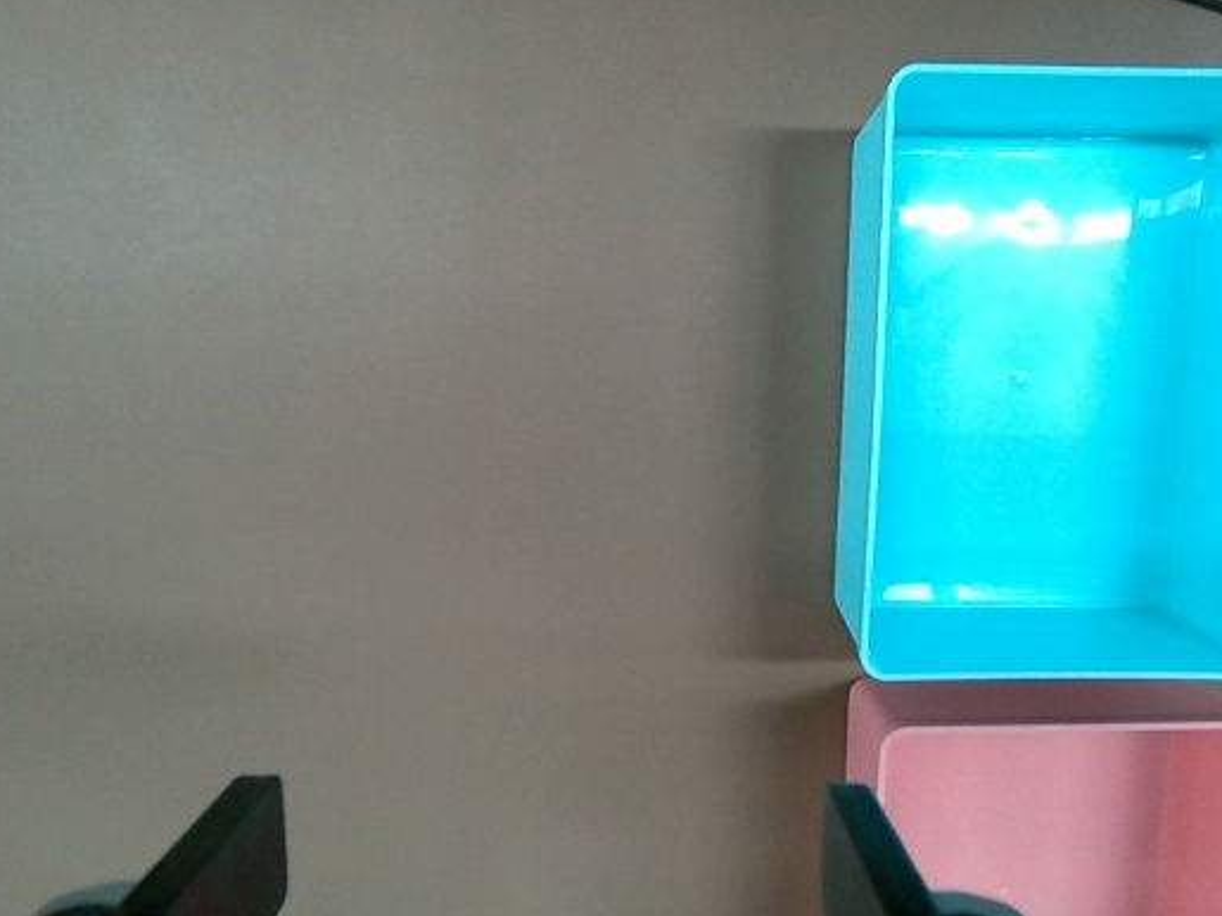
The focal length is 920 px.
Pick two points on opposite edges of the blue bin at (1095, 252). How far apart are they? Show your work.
Actual size: about 31.7 cm
Edges: (1082, 676), (1108, 69)
Size in pixels = sqrt((1108 - 1082)^2 + (676 - 69)^2) = 608 px
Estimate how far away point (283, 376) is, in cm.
56.6
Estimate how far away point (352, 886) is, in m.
0.616
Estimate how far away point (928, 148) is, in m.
0.556
